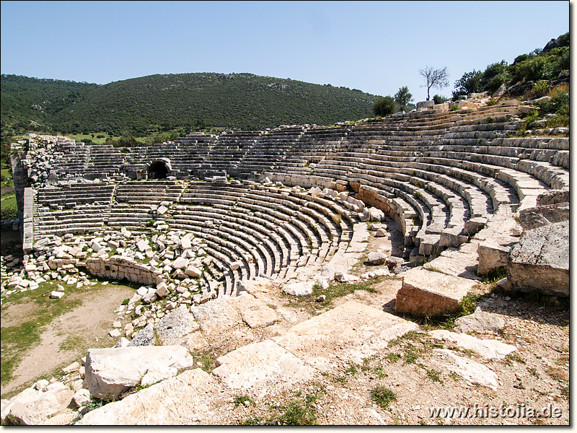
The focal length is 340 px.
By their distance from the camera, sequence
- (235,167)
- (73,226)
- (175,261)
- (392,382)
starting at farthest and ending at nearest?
1. (235,167)
2. (73,226)
3. (175,261)
4. (392,382)

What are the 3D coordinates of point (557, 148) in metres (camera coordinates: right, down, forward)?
(6.71, -1.70, 8.45)

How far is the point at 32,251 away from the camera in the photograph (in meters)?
13.1

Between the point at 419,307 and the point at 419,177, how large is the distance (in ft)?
27.3

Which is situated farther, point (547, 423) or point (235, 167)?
point (235, 167)

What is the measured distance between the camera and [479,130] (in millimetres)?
12180

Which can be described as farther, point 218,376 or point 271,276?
point 271,276

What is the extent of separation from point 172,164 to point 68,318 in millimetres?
12054

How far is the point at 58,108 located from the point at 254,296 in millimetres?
62067

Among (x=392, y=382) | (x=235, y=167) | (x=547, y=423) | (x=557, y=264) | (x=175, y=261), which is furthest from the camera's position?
(x=235, y=167)

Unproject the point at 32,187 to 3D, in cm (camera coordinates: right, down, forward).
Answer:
(-1323, -151, 1755)

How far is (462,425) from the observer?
2195 mm

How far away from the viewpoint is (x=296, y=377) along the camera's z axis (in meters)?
2.82

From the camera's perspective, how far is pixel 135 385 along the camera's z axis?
9.73ft

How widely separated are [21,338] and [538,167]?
522 inches

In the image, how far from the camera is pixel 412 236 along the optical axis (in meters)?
7.45

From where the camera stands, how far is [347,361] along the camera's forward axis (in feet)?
9.74

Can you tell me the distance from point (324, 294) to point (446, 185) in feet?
21.9

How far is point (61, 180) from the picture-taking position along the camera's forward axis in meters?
18.0

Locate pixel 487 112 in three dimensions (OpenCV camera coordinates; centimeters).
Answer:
(769, -401, 1313)

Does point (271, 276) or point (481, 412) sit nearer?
point (481, 412)

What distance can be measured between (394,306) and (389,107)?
26220 millimetres

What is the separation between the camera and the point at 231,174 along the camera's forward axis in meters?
18.6
